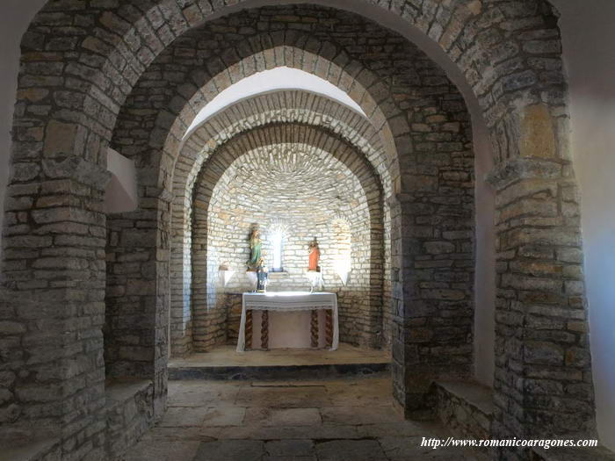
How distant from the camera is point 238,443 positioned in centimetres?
436

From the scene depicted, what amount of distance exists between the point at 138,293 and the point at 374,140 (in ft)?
15.4

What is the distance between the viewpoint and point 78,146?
3.45 m

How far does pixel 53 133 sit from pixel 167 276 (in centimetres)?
242

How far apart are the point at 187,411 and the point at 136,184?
2.77 m

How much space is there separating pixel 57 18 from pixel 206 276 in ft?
18.6

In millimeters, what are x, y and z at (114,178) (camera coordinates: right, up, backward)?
(-1972, 530, -4555)

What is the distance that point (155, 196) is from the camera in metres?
5.06

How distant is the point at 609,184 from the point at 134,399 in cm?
443

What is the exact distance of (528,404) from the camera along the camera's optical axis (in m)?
3.11

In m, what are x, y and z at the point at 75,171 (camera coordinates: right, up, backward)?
(-1.76, 0.45, -3.38)

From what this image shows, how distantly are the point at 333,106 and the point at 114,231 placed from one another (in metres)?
4.57

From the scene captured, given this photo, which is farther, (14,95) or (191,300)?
(191,300)

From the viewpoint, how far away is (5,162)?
3.31m

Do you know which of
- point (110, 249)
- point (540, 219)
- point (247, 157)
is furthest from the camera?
point (247, 157)

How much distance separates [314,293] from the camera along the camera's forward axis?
8.77m

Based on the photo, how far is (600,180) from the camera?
2982mm

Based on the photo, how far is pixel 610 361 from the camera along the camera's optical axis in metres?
2.91

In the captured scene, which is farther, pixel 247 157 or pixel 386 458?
pixel 247 157

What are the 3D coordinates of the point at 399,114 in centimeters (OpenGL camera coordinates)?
(108, 136, -523)

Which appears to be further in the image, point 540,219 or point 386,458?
point 386,458

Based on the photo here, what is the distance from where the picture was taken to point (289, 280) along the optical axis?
10.3 metres

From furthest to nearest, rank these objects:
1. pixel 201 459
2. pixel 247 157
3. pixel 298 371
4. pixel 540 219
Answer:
pixel 247 157
pixel 298 371
pixel 201 459
pixel 540 219
